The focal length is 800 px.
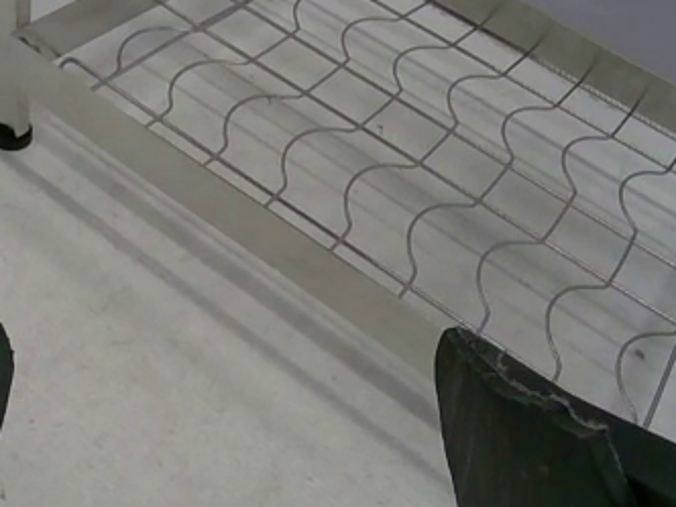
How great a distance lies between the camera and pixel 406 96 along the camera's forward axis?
1.827 ft

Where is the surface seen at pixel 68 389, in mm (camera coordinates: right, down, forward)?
(-119, 60, 341)

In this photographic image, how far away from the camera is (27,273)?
37.4cm

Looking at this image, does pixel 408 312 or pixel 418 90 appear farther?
pixel 418 90

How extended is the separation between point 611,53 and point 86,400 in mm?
388

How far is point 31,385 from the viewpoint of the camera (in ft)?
1.103

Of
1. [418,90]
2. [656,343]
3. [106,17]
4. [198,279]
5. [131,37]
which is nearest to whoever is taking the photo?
[198,279]

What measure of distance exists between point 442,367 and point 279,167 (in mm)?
336

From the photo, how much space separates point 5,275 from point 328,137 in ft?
0.727

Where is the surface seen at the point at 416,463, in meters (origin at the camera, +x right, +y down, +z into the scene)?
(0.035, 0.095, 0.367)

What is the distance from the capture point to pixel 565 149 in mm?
564

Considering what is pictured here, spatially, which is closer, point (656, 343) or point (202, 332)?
point (202, 332)

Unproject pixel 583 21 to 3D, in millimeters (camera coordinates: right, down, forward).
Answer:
(185, -177, 630)

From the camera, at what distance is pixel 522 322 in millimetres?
444

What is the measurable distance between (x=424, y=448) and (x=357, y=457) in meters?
0.034

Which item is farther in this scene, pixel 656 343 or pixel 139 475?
pixel 656 343

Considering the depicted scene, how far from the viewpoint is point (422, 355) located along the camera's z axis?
0.332 metres

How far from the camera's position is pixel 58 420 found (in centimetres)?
33.0

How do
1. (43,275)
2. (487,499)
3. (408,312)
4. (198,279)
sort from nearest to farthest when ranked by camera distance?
(487,499) < (408,312) < (43,275) < (198,279)

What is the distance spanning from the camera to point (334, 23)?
59.7cm

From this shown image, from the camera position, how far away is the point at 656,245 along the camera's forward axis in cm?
52.3

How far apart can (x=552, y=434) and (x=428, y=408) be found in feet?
0.978

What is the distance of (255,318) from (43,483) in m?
0.130
